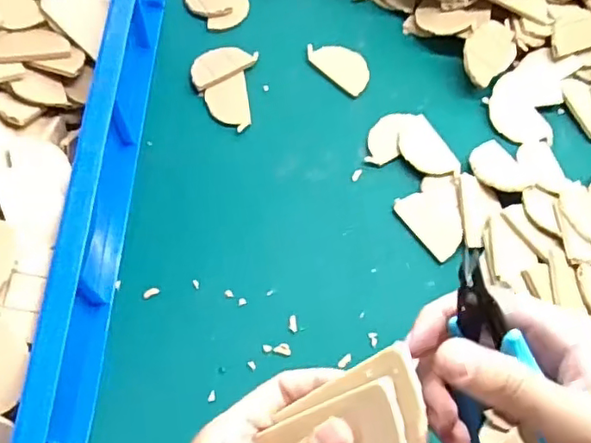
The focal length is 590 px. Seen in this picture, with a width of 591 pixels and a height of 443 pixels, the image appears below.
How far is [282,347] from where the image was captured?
1.681 feet

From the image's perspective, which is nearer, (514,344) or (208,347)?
(514,344)

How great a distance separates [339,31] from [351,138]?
0.137 meters

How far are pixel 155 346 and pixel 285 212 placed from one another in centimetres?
17.2

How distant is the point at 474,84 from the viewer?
2.004ft

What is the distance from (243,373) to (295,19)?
389 millimetres

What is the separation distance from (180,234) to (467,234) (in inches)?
10.56

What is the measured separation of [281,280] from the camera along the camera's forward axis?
0.543 meters

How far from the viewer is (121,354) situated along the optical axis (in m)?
0.506

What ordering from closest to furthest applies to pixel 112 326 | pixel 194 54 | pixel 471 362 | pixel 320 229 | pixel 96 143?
1. pixel 471 362
2. pixel 96 143
3. pixel 112 326
4. pixel 320 229
5. pixel 194 54

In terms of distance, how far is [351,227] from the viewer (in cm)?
56.4

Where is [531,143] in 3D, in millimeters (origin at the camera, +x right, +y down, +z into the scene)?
(236, -78, 592)

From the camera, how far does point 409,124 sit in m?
0.597

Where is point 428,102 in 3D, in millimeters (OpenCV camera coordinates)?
(140, -126, 621)

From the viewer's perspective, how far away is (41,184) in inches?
17.80

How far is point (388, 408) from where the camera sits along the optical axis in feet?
0.692

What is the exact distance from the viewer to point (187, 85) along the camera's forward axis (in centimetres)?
61.7

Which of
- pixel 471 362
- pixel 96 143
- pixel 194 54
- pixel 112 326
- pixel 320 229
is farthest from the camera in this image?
pixel 194 54

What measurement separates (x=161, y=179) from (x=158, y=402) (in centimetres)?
20.8

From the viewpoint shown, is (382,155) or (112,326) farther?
(382,155)

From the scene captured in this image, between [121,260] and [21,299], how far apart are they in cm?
13.2

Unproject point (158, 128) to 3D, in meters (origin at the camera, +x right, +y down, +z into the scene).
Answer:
(-0.138, -0.093, 0.593)

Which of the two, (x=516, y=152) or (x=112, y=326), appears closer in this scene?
(x=112, y=326)
